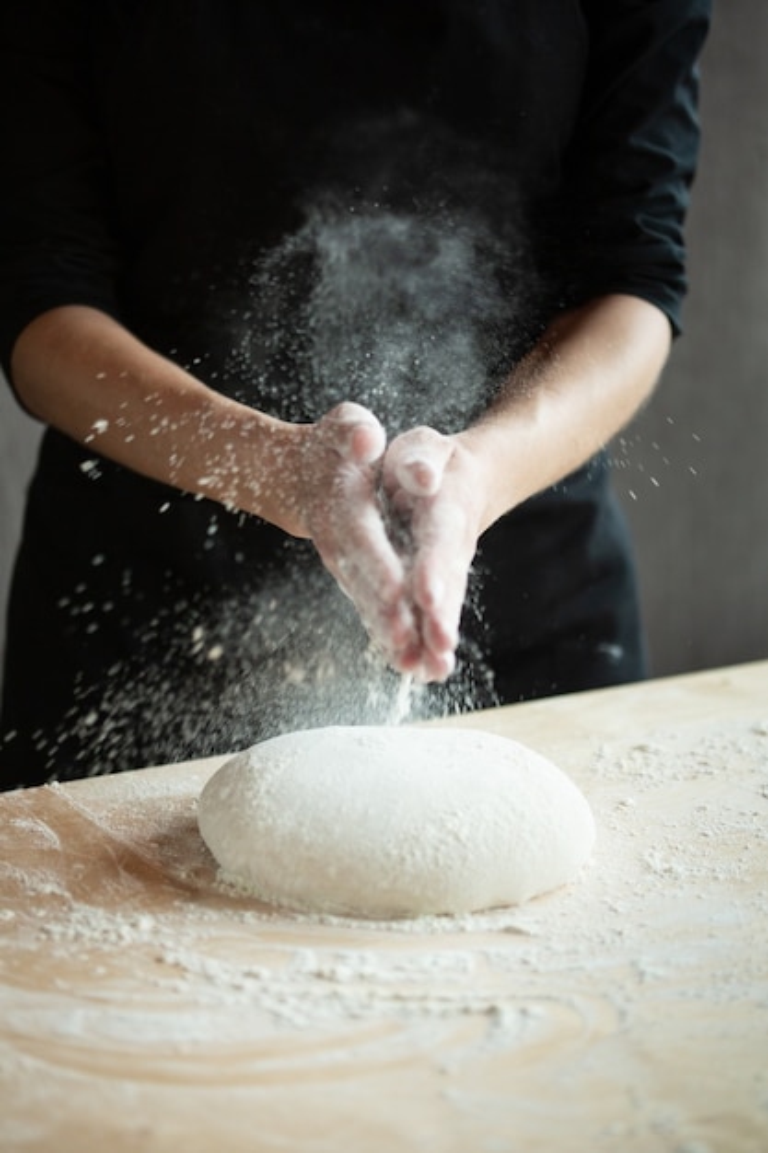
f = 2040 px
point column 652, row 321 further from lens than point column 697, row 951
Options: No | Yes
Yes

Is the raw dough or point column 109, row 617 the nearer one?
Options: point column 109, row 617 | the raw dough
the raw dough

Tell me how far into the scene point column 693, row 942 sits, measured from the camera.
Options: 27.0 cm | 55.0 cm | 112.3 cm | 13.2 cm
112.3 cm

